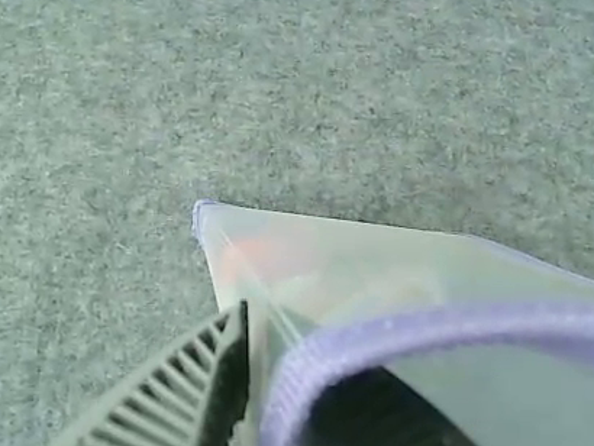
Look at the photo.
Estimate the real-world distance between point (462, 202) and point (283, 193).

89 millimetres

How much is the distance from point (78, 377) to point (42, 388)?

15 millimetres

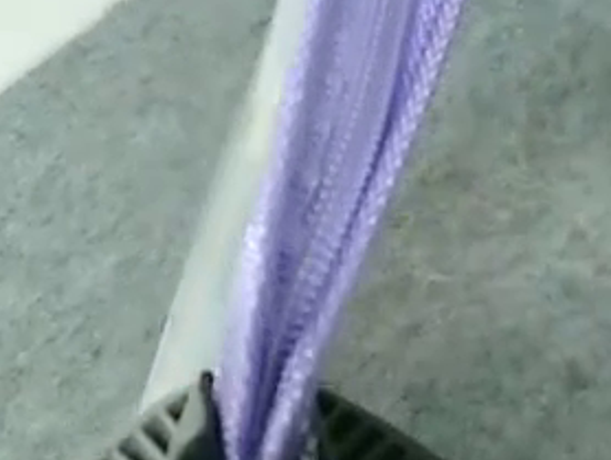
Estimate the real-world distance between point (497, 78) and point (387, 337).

126 millimetres

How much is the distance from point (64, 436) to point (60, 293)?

69 millimetres

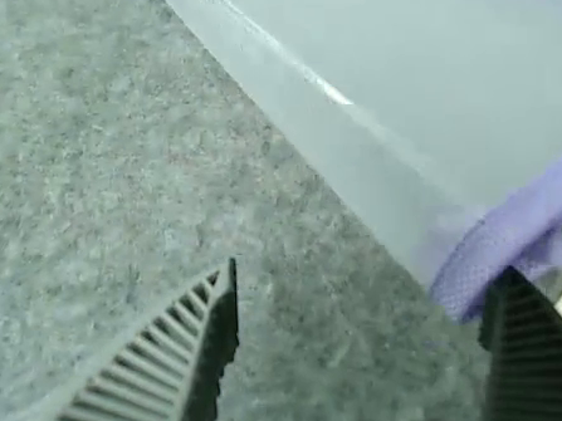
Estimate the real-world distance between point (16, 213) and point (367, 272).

125 millimetres

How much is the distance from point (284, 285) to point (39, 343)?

81 millimetres

